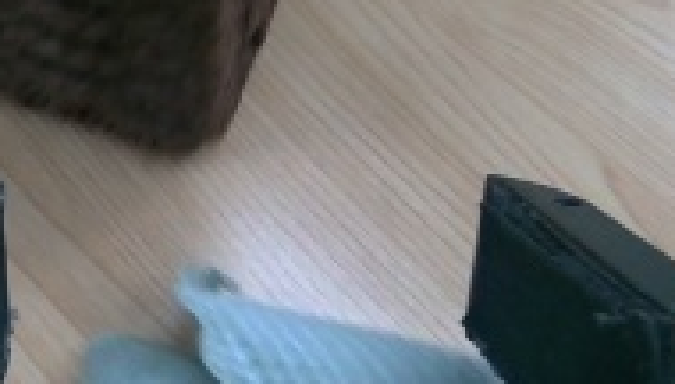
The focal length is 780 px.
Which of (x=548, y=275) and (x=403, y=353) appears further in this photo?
(x=403, y=353)

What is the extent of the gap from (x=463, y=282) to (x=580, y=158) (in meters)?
0.043

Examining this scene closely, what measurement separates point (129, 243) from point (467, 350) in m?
0.072

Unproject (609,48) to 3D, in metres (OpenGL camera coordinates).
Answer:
(0.064, 0.035, -0.204)

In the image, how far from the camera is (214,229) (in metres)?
0.165

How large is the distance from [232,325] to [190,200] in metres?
0.043

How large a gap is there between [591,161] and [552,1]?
44mm

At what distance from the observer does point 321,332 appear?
0.134 meters

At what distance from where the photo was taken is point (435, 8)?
199 millimetres

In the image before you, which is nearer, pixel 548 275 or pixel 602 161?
pixel 548 275

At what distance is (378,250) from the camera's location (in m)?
0.171

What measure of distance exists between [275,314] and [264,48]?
7.5 cm

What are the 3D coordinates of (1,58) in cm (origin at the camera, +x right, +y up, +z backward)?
(-7.1, 2.9, -15.5)

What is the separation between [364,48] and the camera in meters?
0.191

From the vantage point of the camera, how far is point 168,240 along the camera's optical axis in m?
0.162

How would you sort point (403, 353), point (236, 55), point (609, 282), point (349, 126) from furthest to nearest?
1. point (349, 126)
2. point (236, 55)
3. point (403, 353)
4. point (609, 282)

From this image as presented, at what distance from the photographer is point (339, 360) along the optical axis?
127mm

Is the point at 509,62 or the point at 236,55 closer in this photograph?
the point at 236,55

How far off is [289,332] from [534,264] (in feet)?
0.168

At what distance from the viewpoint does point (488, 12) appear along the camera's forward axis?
20.2 centimetres

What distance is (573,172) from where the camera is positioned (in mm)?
188

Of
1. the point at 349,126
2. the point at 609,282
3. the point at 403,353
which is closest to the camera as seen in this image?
the point at 609,282

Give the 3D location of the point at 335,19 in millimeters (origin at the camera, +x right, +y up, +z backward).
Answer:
(-1, 42, -193)
